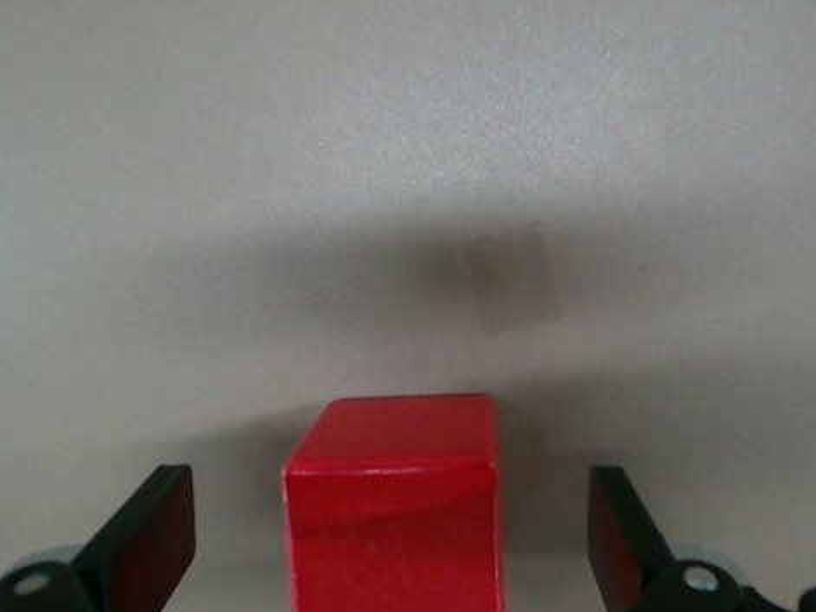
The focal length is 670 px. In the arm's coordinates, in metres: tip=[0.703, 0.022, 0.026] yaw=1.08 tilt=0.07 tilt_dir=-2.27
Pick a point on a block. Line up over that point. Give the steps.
Block: pixel (392, 498)
Where the gripper would land: (392, 481)
Offset right in the picture ~ 0.001 m
Offset up in the picture ~ 0.002 m
Picture right, in the arm's axes = (cos(yaw), sin(yaw)) = (cos(1.08), sin(1.08)) = (0.471, 0.882)
Picture up, in the arm's axes = (-sin(yaw), cos(yaw)) = (-0.882, 0.471)
Move = offset right * picture right + offset up * picture up = 0.001 * (0.471, 0.882) + 0.002 * (-0.882, 0.471) = (-0.001, 0.002) m
Goal = tip + move = (0.703, 0.022) + (-0.001, 0.002) = (0.702, 0.024) m
Distance to move = sqrt((-0.001)**2 + 0.002**2) = 0.002 m
Lined up to begin with (within 0.02 m)? 0.002 < 0.02, so yes
